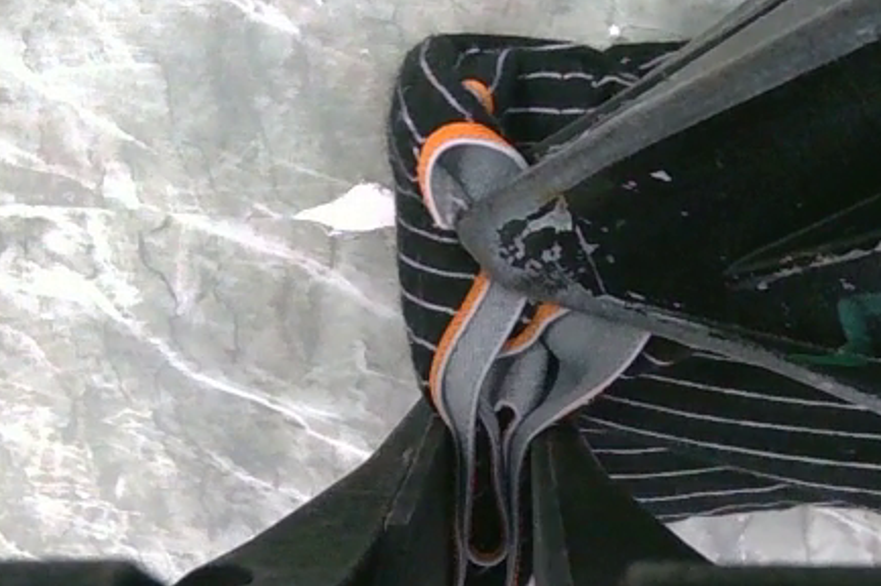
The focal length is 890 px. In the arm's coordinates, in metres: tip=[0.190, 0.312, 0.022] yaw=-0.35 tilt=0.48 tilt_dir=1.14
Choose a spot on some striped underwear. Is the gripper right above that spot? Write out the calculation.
Striped underwear: at (711, 432)
Where the gripper would land: (492, 416)
Gap right in the image: about 0.036 m
Gap up in the image: about -0.004 m
Image right, in the arm's axes = (cos(yaw), sin(yaw)) = (cos(-0.35), sin(-0.35)) = (0.939, -0.343)
Image up, in the arm's axes = (-sin(yaw), cos(yaw)) = (0.343, 0.939)
Move = gap right * image right + gap up * image up = 0.036 * (0.939, -0.343) + (-0.004) * (0.343, 0.939) = (0.032, -0.016) m
Target = tip + move = (0.190, 0.312) + (0.032, -0.016) = (0.222, 0.296) m
Length of the move = sqrt(0.032^2 + (-0.016)^2) = 0.036 m
Lined up (within 0.02 m)? 0.036 >= 0.02, so no
